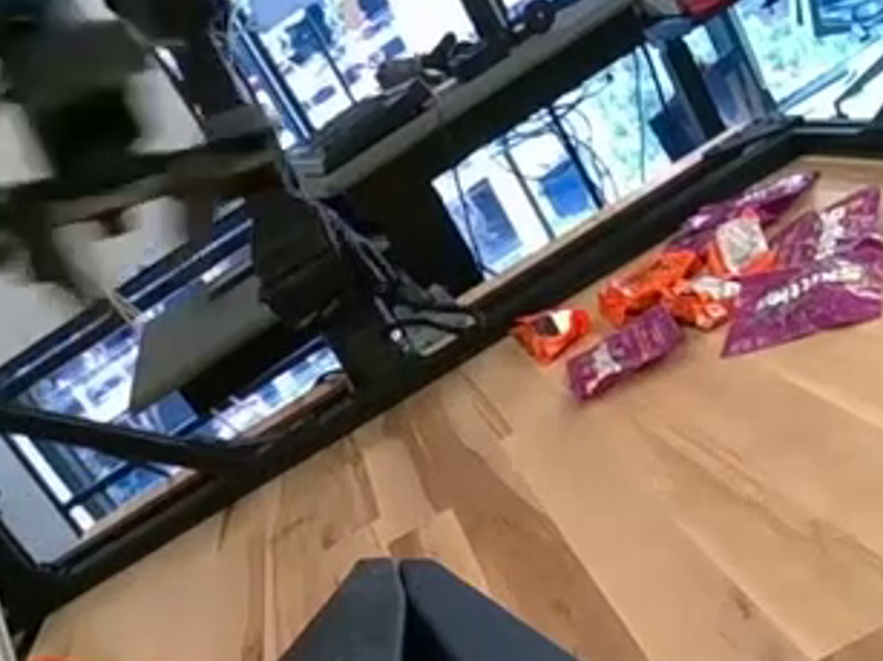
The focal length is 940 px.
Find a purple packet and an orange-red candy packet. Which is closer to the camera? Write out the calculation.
Purple packet: pixel (634, 349), depth ≈ 57.8 cm
Orange-red candy packet: pixel (634, 291), depth ≈ 65.0 cm
Compare the depths: 57.8 < 65.0
Closer to the camera: purple packet
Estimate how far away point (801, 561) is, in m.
0.352
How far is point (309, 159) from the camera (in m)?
1.123
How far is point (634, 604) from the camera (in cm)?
38.6
